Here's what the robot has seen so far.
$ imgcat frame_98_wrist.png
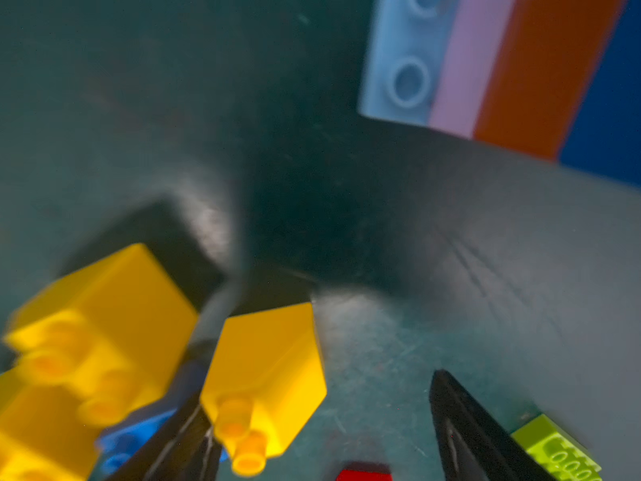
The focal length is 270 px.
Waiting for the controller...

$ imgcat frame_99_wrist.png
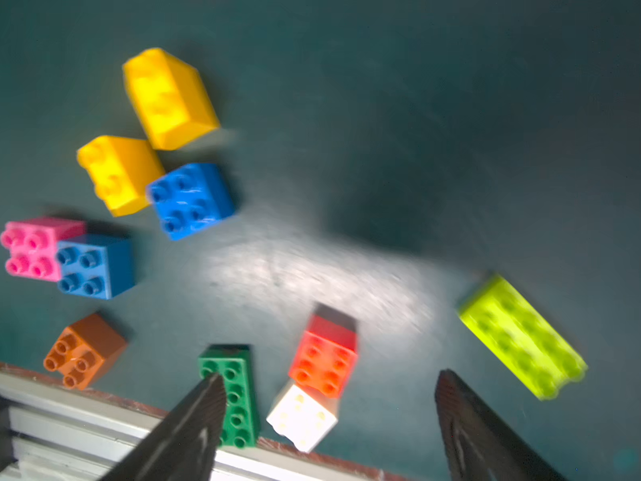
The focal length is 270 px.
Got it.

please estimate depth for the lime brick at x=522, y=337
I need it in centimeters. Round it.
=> 15 cm
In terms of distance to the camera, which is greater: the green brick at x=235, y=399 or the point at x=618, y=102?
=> the green brick at x=235, y=399
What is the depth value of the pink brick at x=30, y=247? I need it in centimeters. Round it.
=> 17 cm
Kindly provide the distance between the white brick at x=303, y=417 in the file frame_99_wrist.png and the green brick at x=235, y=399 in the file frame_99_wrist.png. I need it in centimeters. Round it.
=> 5 cm
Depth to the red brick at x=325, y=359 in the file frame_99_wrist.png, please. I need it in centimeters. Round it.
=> 16 cm
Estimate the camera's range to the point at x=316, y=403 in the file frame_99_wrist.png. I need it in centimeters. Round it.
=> 17 cm
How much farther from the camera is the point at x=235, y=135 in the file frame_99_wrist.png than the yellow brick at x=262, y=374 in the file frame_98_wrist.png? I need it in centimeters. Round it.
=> 9 cm
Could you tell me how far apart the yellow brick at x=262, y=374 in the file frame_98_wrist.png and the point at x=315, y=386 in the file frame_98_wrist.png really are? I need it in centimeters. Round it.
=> 2 cm
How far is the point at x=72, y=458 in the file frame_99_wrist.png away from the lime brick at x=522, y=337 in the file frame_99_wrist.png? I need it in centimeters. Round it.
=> 35 cm
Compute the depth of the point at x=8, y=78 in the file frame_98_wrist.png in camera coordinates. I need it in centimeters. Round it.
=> 6 cm
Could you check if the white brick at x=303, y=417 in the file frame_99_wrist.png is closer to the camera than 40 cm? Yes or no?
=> yes
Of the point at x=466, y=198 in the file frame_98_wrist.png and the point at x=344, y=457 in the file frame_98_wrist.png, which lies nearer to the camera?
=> the point at x=466, y=198 in the file frame_98_wrist.png
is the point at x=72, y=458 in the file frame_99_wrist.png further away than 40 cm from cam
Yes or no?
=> no
